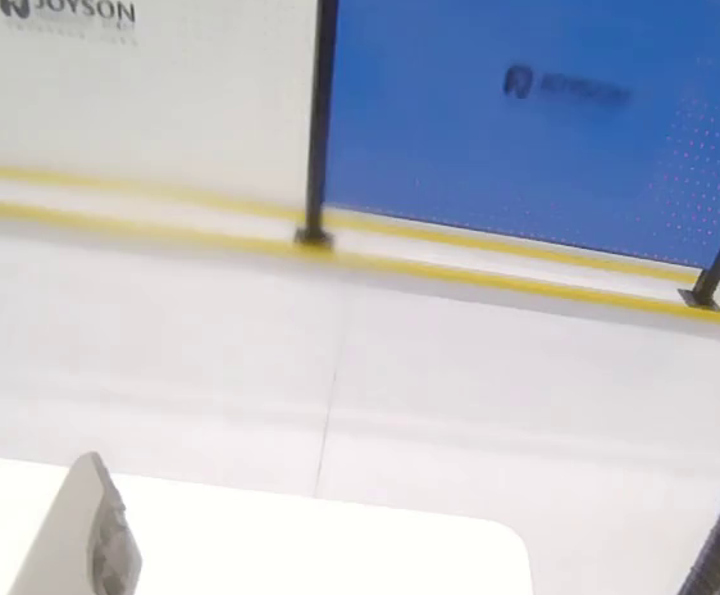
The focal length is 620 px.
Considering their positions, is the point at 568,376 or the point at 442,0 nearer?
the point at 568,376

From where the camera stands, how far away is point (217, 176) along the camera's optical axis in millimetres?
2185

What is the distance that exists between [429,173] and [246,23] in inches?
26.53

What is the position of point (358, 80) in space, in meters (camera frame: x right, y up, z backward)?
(0.004, 0.643, -1.992)

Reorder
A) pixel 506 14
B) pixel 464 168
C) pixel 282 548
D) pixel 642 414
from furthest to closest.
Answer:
1. pixel 464 168
2. pixel 506 14
3. pixel 642 414
4. pixel 282 548

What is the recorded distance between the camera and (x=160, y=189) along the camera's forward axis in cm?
222.9

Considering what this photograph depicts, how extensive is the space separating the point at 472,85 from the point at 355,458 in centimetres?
121.4

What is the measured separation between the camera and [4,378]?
1496mm

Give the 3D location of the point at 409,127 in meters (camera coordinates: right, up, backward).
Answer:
(0.162, 0.528, -2.045)

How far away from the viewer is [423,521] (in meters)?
0.46

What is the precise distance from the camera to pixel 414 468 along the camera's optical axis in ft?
4.41

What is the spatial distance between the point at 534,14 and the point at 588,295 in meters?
0.85

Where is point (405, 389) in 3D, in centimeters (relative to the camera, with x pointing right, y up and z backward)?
(11.7, -22.5, -157.0)

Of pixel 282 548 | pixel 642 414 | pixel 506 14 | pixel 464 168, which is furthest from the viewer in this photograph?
pixel 464 168

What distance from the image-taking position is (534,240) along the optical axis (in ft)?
7.16

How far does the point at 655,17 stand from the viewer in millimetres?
1820

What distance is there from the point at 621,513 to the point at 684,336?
86.1 centimetres

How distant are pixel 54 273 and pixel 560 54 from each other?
157.9 cm

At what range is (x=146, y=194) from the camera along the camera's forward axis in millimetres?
2242

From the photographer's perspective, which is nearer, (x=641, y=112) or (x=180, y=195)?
(x=641, y=112)

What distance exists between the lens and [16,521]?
438 millimetres

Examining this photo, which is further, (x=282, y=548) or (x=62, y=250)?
(x=62, y=250)

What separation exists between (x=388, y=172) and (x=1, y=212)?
1.21m
